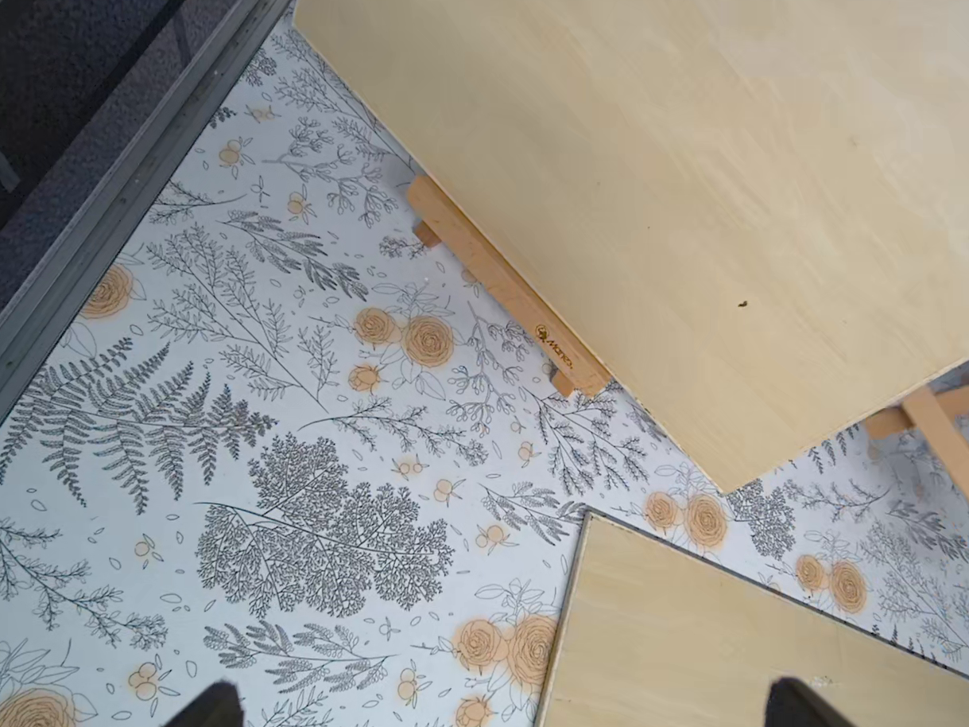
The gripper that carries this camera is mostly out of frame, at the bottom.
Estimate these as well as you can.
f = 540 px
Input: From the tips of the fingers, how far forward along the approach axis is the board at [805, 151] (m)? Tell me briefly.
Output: 0.238 m in the pointing direction.
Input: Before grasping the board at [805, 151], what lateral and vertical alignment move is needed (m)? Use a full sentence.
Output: 0.158 m to the right and 0.070 m up should do it.
